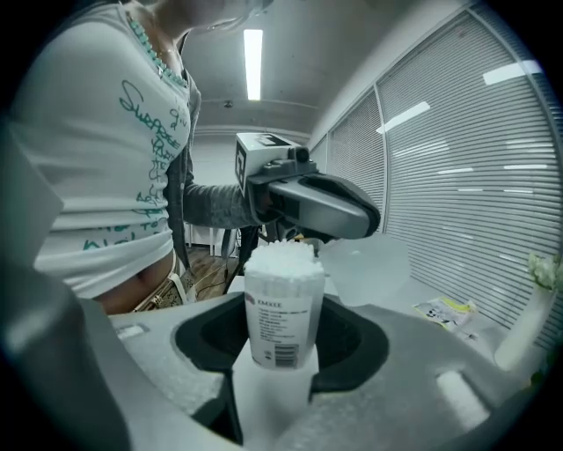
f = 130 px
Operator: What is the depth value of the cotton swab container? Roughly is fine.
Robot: 0.06 m
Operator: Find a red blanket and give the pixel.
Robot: I'd need a view that shows the red blanket, and this one doesn't.
